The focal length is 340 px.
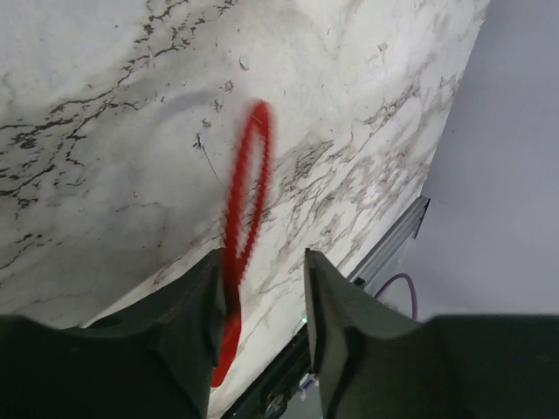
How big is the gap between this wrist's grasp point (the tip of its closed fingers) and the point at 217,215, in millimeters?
31

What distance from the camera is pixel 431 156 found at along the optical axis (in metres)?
0.483

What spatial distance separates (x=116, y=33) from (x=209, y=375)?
0.329ft

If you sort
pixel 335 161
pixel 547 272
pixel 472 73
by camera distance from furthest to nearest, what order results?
1. pixel 547 272
2. pixel 472 73
3. pixel 335 161

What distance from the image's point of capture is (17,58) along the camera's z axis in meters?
0.077

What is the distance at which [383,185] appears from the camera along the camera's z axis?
0.356 meters

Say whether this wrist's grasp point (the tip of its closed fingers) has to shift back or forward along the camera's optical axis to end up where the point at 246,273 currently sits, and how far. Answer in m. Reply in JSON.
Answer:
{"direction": "forward", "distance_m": 0.058}

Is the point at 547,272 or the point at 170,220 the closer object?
the point at 170,220

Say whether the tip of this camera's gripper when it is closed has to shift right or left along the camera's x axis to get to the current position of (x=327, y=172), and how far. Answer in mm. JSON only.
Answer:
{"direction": "right", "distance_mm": 38}

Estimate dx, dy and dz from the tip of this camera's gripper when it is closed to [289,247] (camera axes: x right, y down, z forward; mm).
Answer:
(12, 5, 89)

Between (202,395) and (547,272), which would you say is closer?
(202,395)

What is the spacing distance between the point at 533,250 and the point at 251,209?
0.501m

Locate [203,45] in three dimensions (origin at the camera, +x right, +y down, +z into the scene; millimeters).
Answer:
(-26, -56, 113)

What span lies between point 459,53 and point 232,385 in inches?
15.49

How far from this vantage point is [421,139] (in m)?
0.391

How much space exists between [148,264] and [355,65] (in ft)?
0.511

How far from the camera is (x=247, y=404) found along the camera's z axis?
31.3 centimetres

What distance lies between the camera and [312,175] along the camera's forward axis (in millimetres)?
218

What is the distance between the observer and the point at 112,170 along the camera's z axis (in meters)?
0.107

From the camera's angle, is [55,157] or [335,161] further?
[335,161]

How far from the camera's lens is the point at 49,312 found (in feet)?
0.367

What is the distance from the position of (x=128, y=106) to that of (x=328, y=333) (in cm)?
8.6

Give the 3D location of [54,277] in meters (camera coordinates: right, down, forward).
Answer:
(-0.073, 0.020, 0.108)

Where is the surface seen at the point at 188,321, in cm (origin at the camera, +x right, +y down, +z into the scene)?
(-2.2, 2.5, 8.1)

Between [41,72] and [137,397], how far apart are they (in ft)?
0.252

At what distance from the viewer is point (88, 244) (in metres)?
0.112

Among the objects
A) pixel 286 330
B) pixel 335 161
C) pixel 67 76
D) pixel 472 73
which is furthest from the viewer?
pixel 472 73
